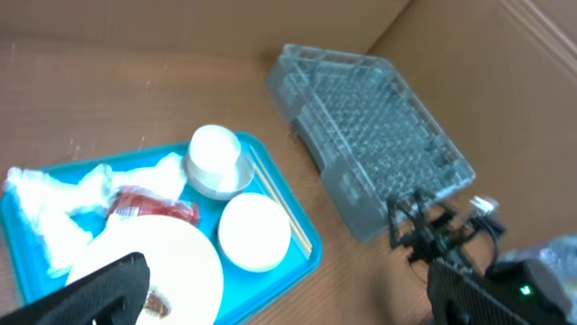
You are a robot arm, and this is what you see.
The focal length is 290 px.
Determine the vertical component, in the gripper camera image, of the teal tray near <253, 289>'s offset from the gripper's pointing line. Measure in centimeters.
down 31.2 cm
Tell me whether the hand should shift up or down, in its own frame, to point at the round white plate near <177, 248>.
down
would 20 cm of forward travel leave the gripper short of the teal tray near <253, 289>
yes
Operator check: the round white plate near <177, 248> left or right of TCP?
left
